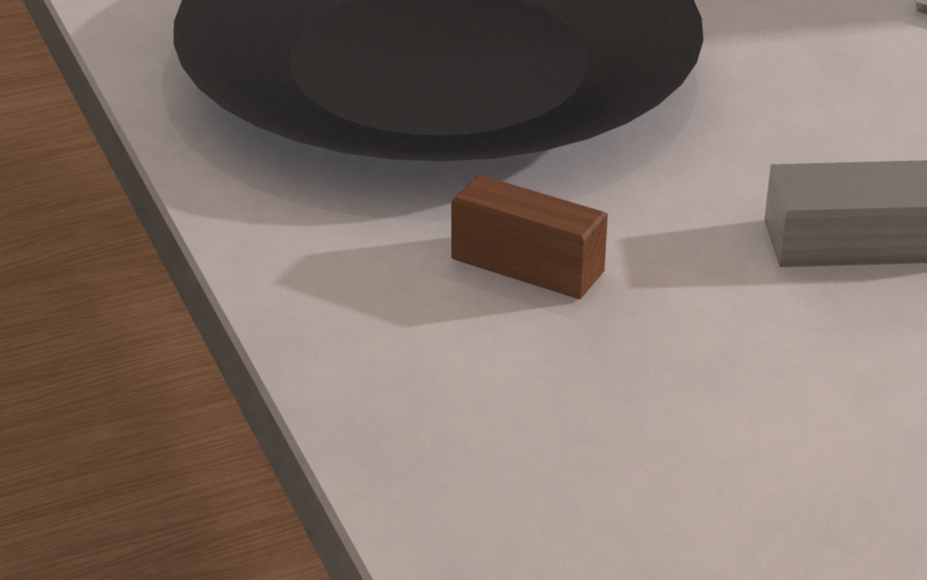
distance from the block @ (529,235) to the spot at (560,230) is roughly 0.013 m
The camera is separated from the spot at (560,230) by 0.665 m.
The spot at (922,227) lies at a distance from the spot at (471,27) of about 0.226 m.
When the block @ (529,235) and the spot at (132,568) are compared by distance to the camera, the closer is the block @ (529,235).
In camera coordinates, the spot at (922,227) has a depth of 0.687 m.
